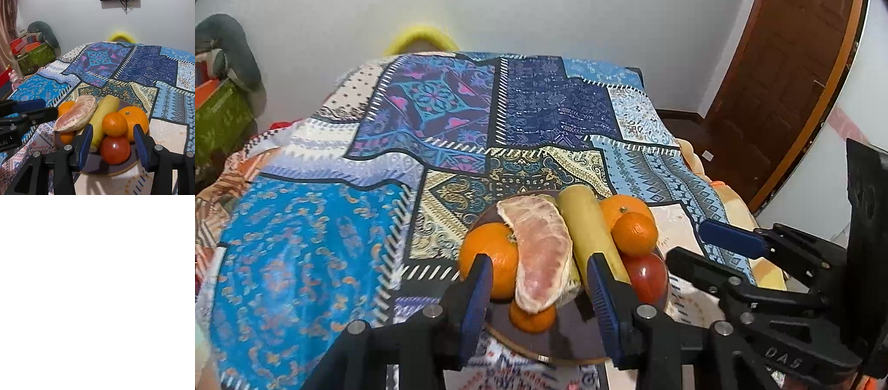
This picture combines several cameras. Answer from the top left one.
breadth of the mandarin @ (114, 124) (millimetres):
37
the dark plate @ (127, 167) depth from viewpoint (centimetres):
14.5
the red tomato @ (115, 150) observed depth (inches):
5.6
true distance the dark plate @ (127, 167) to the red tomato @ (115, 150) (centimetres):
3.8
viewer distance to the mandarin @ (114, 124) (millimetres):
146
